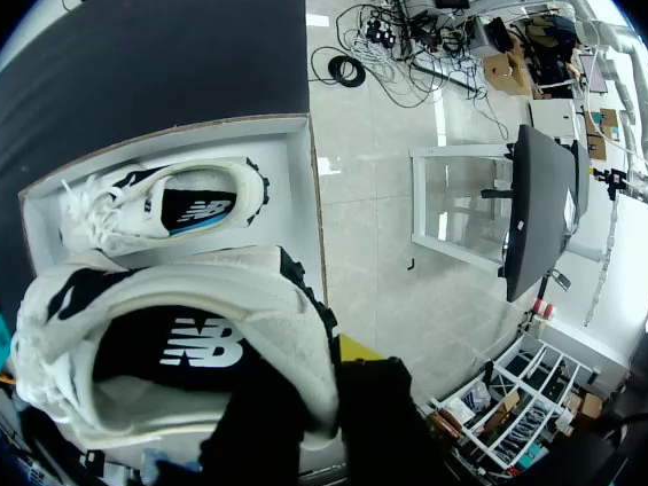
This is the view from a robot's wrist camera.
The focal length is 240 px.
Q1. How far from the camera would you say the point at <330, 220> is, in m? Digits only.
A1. 1.215

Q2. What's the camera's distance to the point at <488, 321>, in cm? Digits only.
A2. 227.0

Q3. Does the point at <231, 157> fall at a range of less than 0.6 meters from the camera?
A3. yes

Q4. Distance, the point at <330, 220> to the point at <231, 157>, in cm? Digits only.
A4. 94.5

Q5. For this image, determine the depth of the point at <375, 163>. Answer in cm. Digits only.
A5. 122.5

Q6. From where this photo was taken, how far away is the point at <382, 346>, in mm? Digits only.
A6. 1612

